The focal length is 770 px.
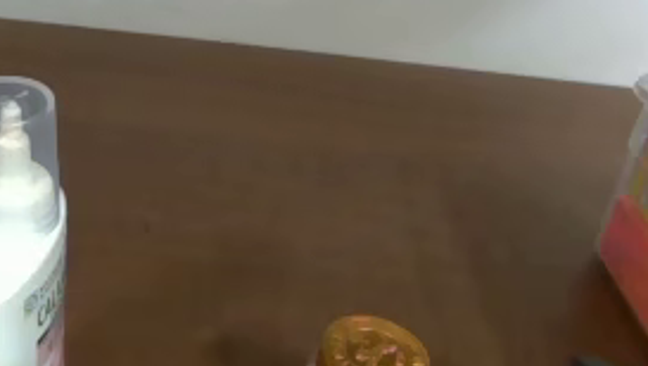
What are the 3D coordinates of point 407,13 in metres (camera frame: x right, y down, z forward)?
(0.064, -0.136, 0.629)

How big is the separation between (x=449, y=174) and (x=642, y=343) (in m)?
0.149

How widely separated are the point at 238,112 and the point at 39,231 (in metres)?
0.311

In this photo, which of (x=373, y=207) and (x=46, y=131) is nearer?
(x=46, y=131)

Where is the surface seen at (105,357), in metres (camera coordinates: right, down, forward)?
(-0.093, 0.074, 0.320)

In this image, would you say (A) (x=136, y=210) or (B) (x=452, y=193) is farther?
(B) (x=452, y=193)

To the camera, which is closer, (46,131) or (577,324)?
(46,131)

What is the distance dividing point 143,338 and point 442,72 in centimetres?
39.0

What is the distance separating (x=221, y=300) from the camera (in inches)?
14.39

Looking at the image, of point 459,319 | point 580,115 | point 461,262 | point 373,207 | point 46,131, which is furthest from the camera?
point 580,115

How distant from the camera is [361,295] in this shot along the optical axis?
38.9cm

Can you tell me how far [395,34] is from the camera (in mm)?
639

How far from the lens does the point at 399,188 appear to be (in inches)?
18.90

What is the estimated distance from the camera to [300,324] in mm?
363

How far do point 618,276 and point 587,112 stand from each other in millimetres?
216

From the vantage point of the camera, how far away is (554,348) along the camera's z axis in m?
0.387

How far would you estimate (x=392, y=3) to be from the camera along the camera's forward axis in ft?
2.043

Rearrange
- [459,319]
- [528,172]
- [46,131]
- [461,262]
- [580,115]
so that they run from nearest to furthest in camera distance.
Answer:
1. [46,131]
2. [459,319]
3. [461,262]
4. [528,172]
5. [580,115]

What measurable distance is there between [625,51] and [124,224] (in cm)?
45.6

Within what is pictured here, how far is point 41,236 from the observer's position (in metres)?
0.223

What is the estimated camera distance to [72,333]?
12.89 inches

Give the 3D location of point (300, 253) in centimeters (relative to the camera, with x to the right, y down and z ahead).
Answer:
(-1.4, 3.6, 40.8)

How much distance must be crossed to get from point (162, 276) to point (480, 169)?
0.775ft
